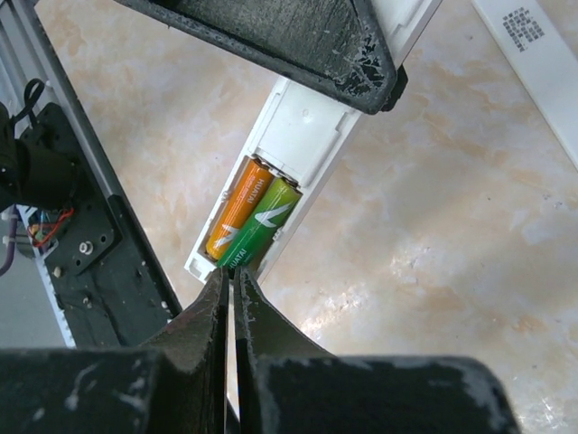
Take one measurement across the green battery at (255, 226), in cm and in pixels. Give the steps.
Real size ≈ 1.1 cm
Endpoints: (246, 219), (271, 237)
Size in the image = √((271 − 246)² + (237 − 219)²) = 31 px
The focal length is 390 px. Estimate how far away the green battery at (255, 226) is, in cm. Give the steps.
Distance from the camera = focal length × real size / size in the image = 390 × 1.1 / 31 = 13.8 cm
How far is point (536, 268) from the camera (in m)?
0.23
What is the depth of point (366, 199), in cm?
28.1
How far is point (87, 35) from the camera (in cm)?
44.7
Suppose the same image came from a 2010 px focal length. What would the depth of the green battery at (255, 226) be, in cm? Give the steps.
Distance from the camera = focal length × real size / size in the image = 2010 × 1.1 / 31 = 71.3 cm
